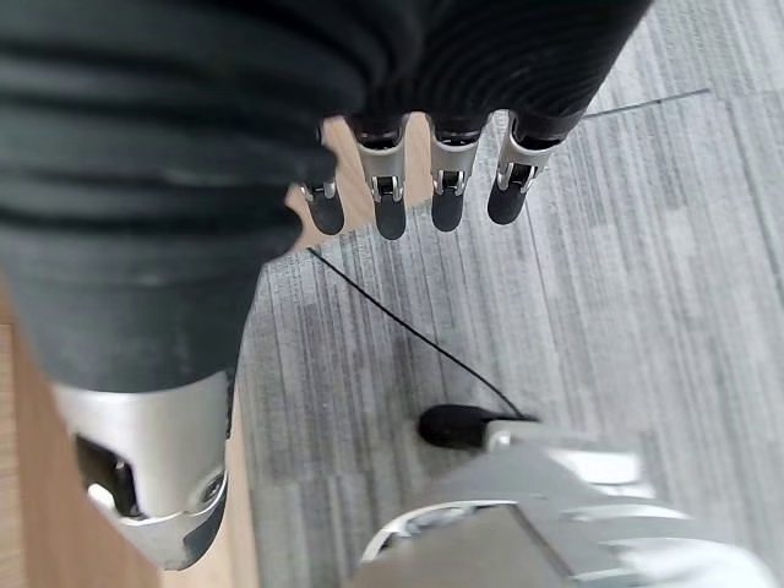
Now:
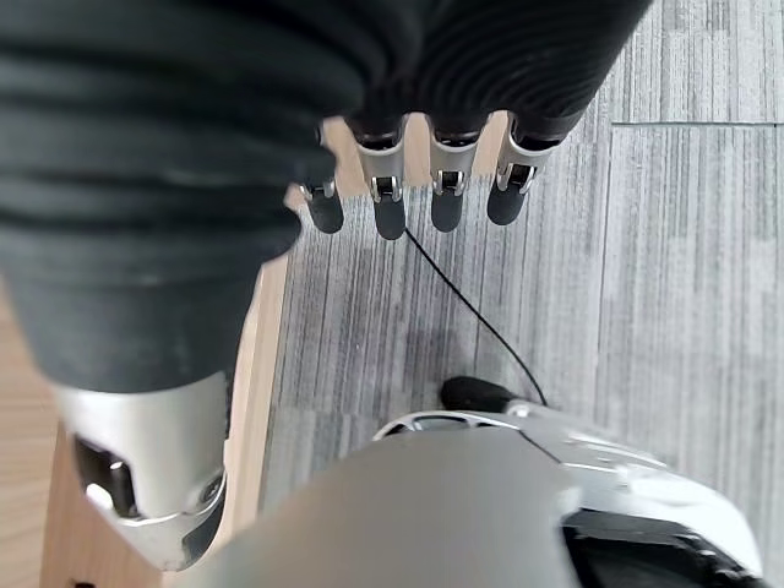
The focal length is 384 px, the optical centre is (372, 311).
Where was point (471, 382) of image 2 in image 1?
[445, 410]
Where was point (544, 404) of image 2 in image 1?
[521, 418]
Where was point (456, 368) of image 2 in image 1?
[428, 399]
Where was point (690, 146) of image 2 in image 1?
[587, 138]
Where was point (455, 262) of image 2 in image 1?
[400, 297]
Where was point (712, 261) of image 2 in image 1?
[635, 240]
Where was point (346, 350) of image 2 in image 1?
[313, 412]
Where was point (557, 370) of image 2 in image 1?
[524, 378]
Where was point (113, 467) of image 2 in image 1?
on the gripper
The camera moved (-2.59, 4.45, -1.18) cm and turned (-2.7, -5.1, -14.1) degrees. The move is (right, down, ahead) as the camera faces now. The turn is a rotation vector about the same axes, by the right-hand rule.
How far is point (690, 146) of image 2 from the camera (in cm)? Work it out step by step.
In image 1: (587, 138)
Lens distortion: small
Corrected for the turn = (587, 138) rotated by (2.7, 5.1, 14.1) degrees = (681, 172)
Parallax in y = 172 - 146 = 26 px
Pixels from centre = 172 - 311 = -139 px
Depth = (focal length * move down - pixels from centre * move ahead) / parallax = (384 * 4.45 - (-139) * (-1.18)) / 26 = (1708.8 - 164.02) / 26 = 1544.78 / 26 = 59.4 cm
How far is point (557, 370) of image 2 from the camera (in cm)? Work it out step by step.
In image 1: (524, 378)
Lens distortion: small
Corrected for the turn = (524, 378) rotated by (2.7, 5.1, 14.1) degrees = (543, 402)
Parallax in y = 402 - 370 = 32 px
Pixels from centre = 402 - 311 = 91 px
Depth = (focal length * move down - pixels from centre * move ahead) / parallax = (384 * 4.45 - 91 * (-1.18)) / 32 = (1708.8 - (-107.38)) / 32 = 1816.18 / 32 = 56.8 cm
